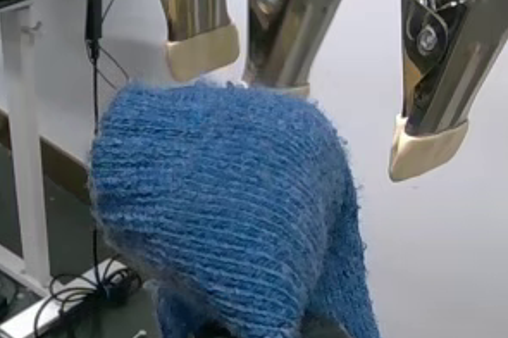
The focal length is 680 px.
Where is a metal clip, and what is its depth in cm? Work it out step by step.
Location: (202, 45)
Endpoints: (167, 19), (227, 10)
Span in pixels = √((227 - 167)² + (19 - 10)²) = 61 px
Real span ≈ 1.7 cm
Distance = focal length · real span / span in pixels = 680 · 1.7 / 61 = 19.0 cm
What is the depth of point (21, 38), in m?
1.040
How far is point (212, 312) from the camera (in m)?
0.083
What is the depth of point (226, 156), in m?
0.087
